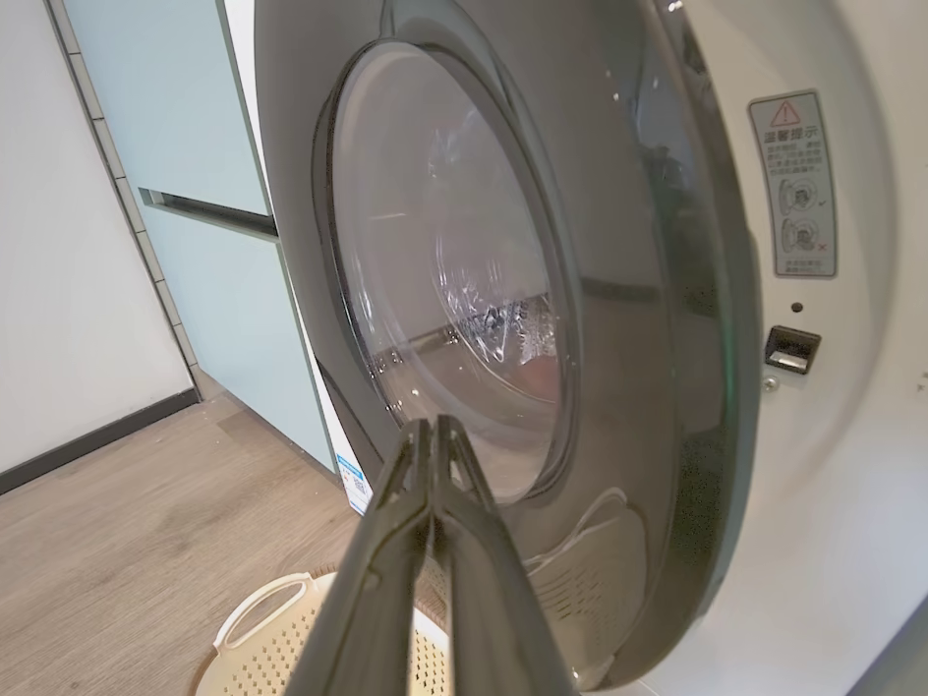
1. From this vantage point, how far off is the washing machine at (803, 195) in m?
~0.207 m
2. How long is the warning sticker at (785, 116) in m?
~0.081 m
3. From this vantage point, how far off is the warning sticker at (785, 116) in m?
~0.198 m
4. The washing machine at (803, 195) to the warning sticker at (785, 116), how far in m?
~0.035 m
